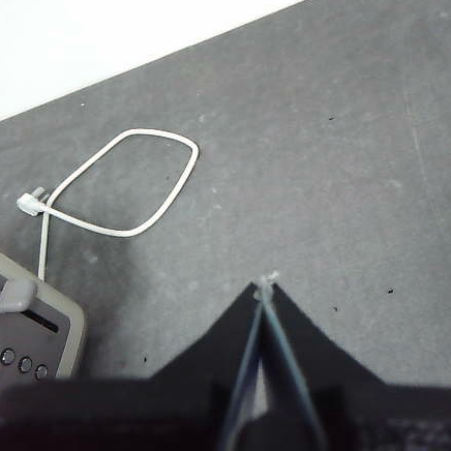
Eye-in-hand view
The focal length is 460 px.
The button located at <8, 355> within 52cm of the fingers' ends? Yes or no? Yes.
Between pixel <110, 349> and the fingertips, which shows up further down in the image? Pixel <110, 349>.
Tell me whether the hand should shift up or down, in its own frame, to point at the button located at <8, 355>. Down.
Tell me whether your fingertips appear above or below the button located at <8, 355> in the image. Above.
